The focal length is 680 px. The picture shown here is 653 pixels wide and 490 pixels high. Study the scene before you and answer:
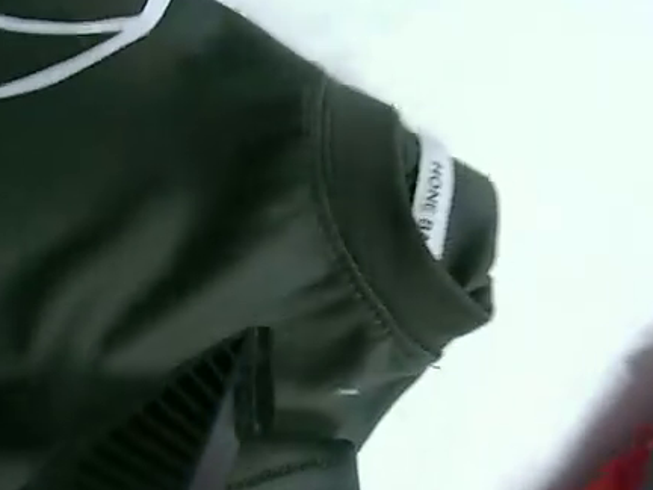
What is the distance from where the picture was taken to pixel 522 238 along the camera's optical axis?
20.9cm

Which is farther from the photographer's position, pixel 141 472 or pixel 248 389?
pixel 248 389

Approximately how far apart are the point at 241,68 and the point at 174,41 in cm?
1.9

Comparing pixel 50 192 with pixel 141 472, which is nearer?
pixel 141 472

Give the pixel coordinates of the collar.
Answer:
[393,239]

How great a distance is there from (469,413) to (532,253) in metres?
0.051

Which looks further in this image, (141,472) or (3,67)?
(3,67)

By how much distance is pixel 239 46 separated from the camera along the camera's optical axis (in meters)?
0.178

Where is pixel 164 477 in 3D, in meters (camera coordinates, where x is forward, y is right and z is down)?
(0.093, -0.022, 0.032)

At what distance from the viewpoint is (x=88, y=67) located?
0.171 metres

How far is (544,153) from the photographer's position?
0.689ft

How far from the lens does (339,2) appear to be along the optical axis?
7.62 inches

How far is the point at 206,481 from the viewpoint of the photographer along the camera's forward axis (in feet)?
0.329

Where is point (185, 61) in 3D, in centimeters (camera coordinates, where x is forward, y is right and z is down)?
(17.6, -3.6, -4.7)

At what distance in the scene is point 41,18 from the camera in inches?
6.66

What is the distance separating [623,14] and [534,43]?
3.1cm

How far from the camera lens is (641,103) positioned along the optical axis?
0.218 m

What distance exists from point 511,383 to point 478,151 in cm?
7.0
